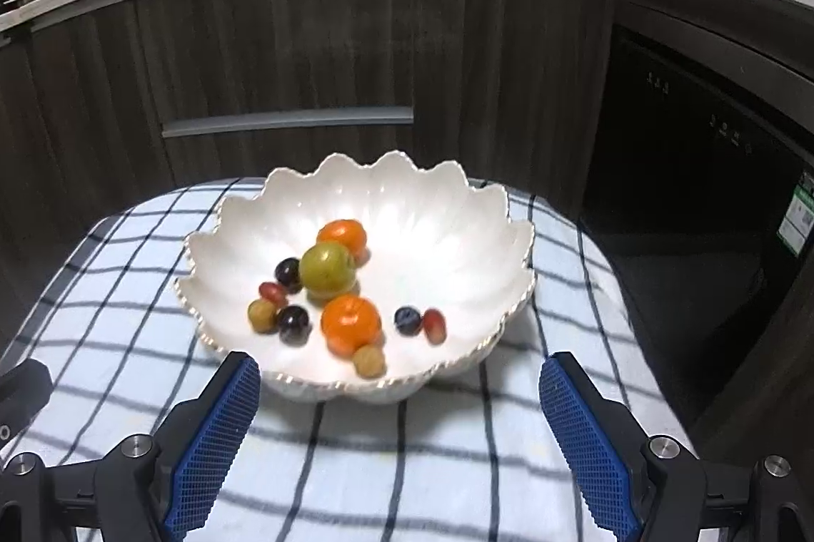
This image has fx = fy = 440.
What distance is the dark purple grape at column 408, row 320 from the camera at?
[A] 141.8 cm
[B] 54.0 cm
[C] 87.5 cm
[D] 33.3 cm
D
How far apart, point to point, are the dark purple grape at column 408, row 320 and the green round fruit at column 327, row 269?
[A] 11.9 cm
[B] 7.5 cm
B
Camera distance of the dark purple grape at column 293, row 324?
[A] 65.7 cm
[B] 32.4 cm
B
